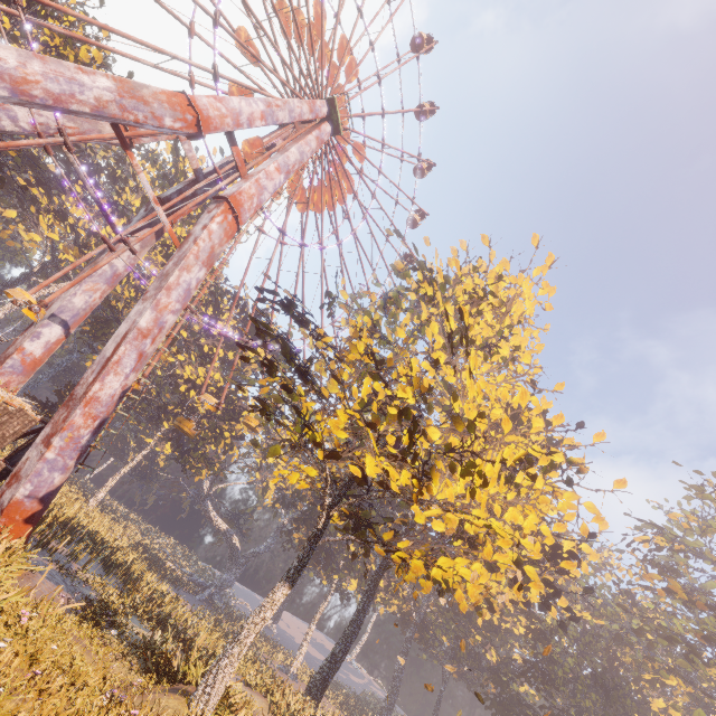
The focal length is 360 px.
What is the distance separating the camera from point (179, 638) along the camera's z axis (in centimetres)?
1942

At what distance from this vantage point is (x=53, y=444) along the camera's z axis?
12.8m

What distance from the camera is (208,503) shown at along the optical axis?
174 feet

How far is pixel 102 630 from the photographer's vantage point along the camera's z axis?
1274 cm

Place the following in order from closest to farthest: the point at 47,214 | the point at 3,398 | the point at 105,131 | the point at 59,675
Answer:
the point at 59,675 < the point at 3,398 < the point at 105,131 < the point at 47,214

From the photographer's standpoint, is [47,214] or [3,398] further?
[47,214]

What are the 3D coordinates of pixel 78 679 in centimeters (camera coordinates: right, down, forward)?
(-616, 710, 791)

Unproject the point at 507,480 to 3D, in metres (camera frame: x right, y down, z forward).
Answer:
(5.41, 4.44, 12.96)

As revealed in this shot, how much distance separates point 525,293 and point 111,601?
23.2m

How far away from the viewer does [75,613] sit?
11984mm

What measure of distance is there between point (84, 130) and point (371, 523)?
23332 mm

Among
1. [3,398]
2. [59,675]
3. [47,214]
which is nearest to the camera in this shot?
[59,675]

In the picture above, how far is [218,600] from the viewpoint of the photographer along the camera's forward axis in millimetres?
48938

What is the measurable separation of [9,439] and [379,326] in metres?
15.1

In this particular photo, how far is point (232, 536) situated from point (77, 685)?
51.1 meters

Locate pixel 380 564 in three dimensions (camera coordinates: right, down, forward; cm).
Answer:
(174, 1562, 2709)

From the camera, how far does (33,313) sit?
1541 cm

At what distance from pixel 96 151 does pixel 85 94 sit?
195 feet

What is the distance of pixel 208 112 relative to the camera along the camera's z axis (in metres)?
15.8

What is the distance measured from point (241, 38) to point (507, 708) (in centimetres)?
5798

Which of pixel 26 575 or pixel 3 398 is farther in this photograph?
pixel 3 398

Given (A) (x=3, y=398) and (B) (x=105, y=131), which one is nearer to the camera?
(A) (x=3, y=398)

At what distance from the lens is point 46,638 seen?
8.76 m
